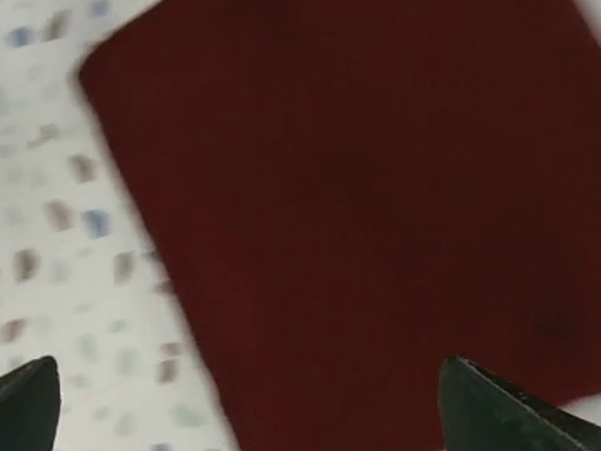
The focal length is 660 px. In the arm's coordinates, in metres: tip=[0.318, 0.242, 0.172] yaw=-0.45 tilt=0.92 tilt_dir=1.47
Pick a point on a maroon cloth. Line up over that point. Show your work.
Maroon cloth: at (391, 161)
Spot straight below the gripper: (390, 327)
Gap right in the image ≈ 0.000 m
Gap up in the image ≈ 0.072 m
Image right, in the arm's axes = (cos(yaw), sin(yaw)) = (cos(-0.45), sin(-0.45)) = (0.900, -0.435)
Image up, in the arm's axes = (-sin(yaw), cos(yaw)) = (0.435, 0.900)
Move = gap right · image right + gap up · image up = 0.000 · (0.900, -0.435) + 0.072 · (0.435, 0.900) = (0.031, 0.065) m
New position = tip + move = (0.318, 0.242) + (0.031, 0.065) = (0.349, 0.307) m
Length of the move = √(0.031² + 0.065²) = 0.072 m
Lined up already (within 0.02 m)? 0.072 ≥ 0.02, so no
